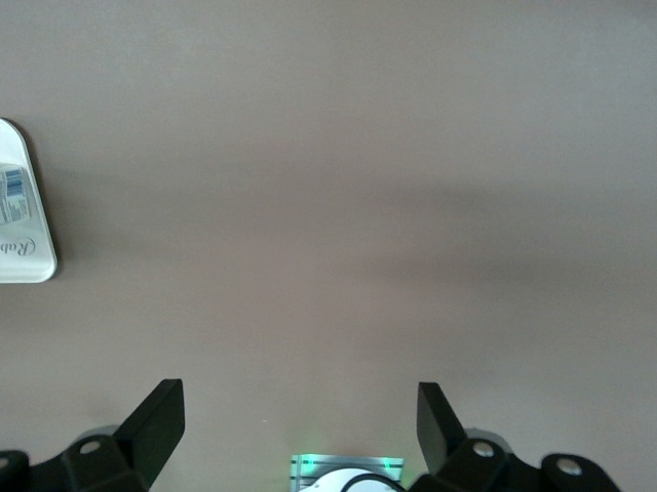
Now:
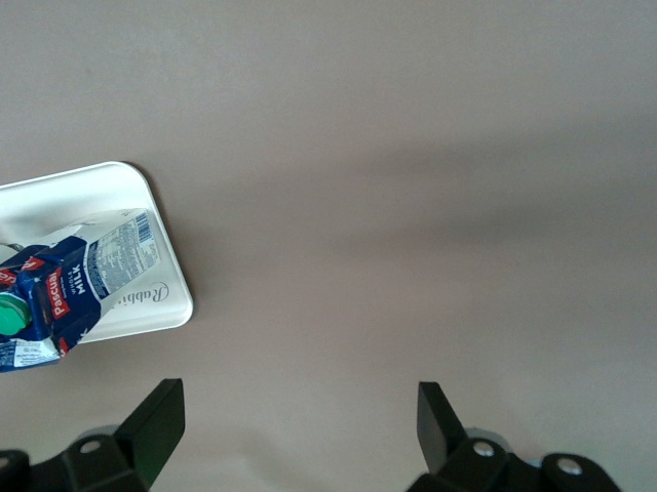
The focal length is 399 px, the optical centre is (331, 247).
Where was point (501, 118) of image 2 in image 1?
[348, 150]
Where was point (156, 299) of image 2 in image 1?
[21, 253]
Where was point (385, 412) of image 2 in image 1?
[228, 394]
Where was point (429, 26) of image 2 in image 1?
[294, 61]
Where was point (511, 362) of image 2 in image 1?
[343, 364]
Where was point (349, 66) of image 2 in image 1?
[223, 79]
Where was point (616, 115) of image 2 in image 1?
[440, 167]
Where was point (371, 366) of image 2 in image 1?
[218, 349]
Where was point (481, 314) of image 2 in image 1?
[320, 316]
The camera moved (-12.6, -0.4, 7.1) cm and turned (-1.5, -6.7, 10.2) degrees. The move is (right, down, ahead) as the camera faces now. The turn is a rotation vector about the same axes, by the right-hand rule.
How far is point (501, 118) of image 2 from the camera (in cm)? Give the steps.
In image 1: (348, 150)
Lens distortion: small
Corrected for the turn = (348, 150) rotated by (1.5, 6.7, -10.2) degrees = (376, 132)
Shift in x = 376 - 501 = -125 px
Pixels from centre = 376 - 331 = 45 px
Depth = (focal length · move right - pixels from centre · move ahead) / shift = (399 · (-12.6) - 45 · 7.1) / (-125) = (-5027.4 - 319.5) / (-125) = -5346.9 / (-125) = 42.8 cm
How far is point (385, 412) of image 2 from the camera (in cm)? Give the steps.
In image 1: (228, 394)
Lens distortion: small
Corrected for the turn = (228, 394) rotated by (1.5, 6.7, -10.2) degrees = (303, 391)
Shift in x = 303 - 385 = -82 px
Pixels from centre = 303 - 331 = -28 px
Depth = (focal length · move right - pixels from centre · move ahead) / shift = (399 · (-12.6) - (-28) · 7.1) / (-82) = (-5027.4 - (-198.8)) / (-82) = -4828.6 / (-82) = 58.9 cm
